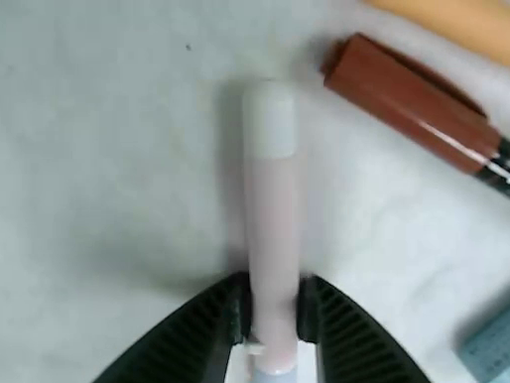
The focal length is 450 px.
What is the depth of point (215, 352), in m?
0.104
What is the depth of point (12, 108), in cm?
10.6
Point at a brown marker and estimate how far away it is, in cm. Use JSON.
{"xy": [409, 96], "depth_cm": 11.1}
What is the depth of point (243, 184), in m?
0.123
